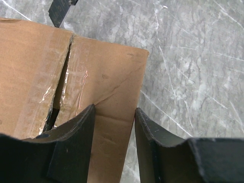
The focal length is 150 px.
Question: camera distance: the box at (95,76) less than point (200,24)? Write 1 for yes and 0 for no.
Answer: 1

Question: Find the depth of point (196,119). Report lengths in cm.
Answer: roughly 24.8 cm

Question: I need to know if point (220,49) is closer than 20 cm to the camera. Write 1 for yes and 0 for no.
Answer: 0

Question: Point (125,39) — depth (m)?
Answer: roughly 0.267 m

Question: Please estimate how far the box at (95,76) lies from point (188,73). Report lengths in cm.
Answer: roughly 18.3 cm

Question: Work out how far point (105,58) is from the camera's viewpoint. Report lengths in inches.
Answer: roughly 6.0 in

